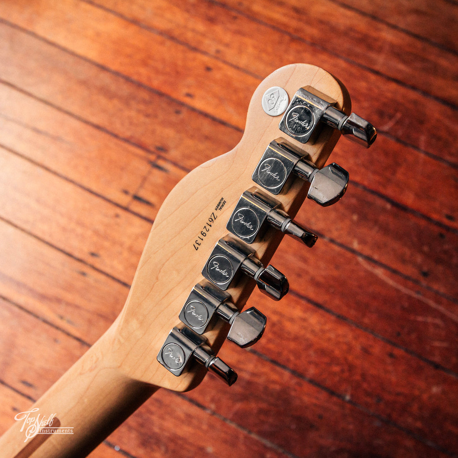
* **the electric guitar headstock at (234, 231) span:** 165 mm.
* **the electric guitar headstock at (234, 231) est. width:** 65 mm.
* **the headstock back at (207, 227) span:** 171 mm.
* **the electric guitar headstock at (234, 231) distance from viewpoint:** 251 mm.
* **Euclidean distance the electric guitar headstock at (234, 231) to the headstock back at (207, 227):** 15 mm.
